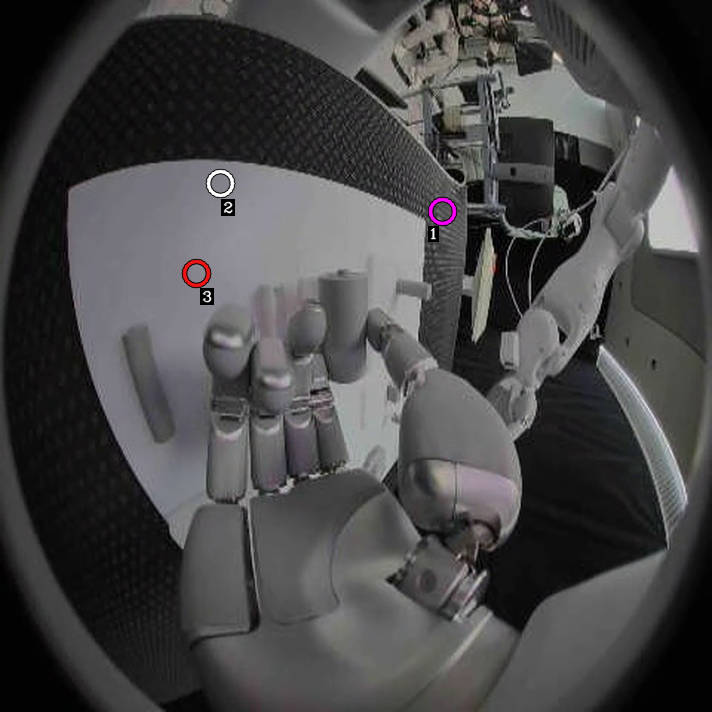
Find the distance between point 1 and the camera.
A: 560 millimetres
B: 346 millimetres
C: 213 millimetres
B
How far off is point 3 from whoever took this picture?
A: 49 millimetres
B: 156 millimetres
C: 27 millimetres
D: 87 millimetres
D
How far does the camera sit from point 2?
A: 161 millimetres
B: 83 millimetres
B
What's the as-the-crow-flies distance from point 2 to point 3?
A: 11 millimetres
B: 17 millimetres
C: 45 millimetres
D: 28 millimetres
C
